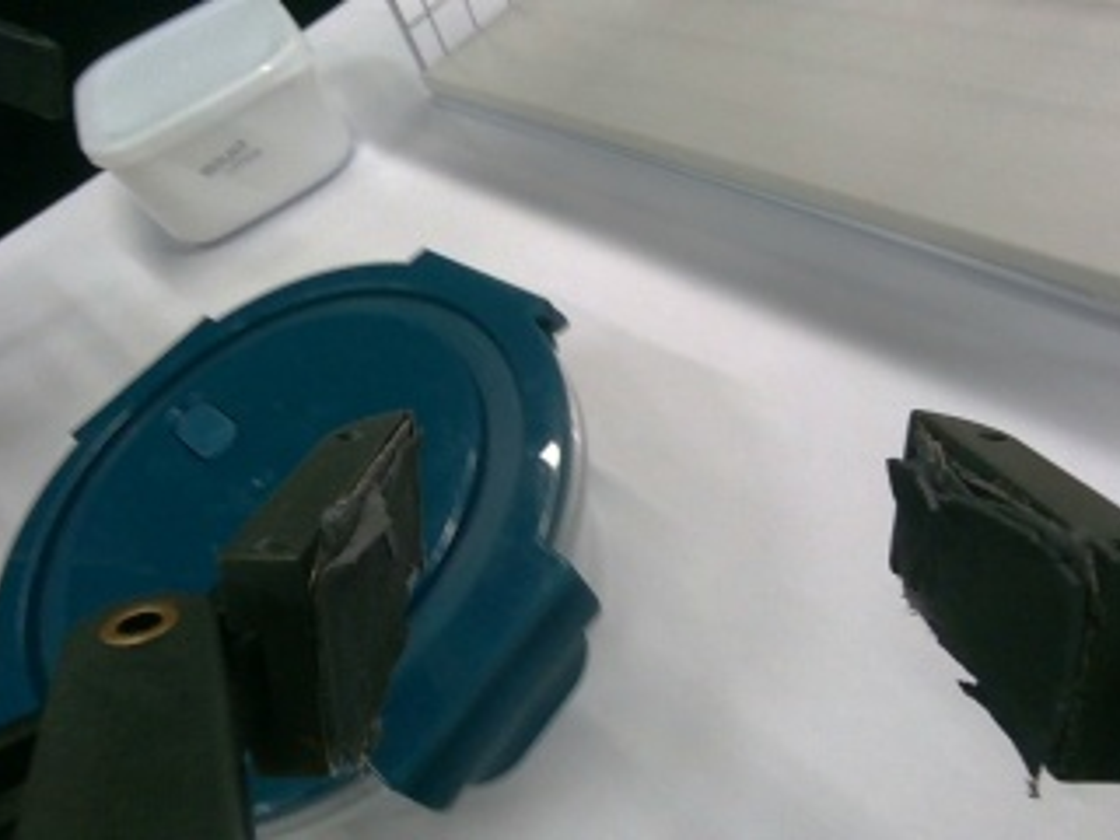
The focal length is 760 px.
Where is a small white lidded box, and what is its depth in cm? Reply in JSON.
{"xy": [218, 110], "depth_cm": 33.5}
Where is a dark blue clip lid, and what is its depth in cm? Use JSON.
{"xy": [138, 505], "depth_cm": 18.6}
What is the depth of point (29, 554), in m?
0.18
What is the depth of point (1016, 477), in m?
0.08
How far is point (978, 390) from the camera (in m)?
0.22
